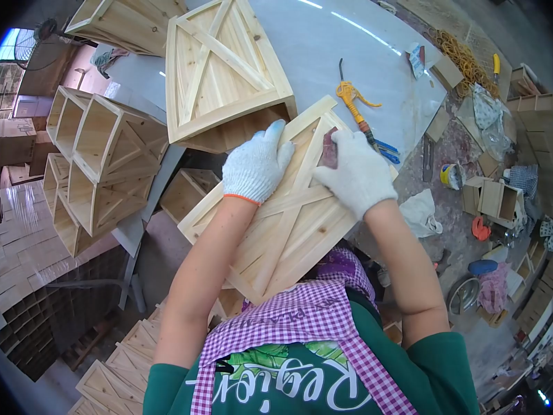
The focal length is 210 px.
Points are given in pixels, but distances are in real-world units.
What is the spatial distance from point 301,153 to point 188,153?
1.030m

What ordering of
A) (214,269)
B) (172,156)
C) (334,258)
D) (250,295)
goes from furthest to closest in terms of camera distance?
(172,156) → (334,258) → (250,295) → (214,269)

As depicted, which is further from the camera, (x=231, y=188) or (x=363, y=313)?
(x=231, y=188)

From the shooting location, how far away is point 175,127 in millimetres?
347

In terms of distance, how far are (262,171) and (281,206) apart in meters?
0.080

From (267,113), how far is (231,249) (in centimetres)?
37.8

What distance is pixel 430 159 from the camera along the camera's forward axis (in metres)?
0.519

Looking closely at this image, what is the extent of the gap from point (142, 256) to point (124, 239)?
64.2 centimetres

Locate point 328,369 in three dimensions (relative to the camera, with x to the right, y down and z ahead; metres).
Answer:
(0.052, 0.166, 0.167)

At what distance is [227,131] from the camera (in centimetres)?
55.2

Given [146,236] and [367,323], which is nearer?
[367,323]

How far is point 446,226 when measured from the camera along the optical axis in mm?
545

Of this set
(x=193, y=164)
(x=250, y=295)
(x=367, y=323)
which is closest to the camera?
(x=367, y=323)

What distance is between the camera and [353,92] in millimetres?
484

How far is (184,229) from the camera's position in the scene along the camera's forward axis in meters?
0.380

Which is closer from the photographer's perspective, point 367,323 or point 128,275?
point 367,323

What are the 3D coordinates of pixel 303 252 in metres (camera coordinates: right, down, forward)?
(0.050, 0.081, 0.381)

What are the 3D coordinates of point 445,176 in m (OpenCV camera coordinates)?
(0.510, -0.100, 0.490)

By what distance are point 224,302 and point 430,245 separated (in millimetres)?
1048

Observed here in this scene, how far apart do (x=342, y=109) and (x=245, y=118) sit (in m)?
0.264

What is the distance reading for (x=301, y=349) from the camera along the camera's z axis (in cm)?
20.2

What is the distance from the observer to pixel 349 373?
155 millimetres

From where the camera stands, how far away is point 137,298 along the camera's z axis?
1624 mm
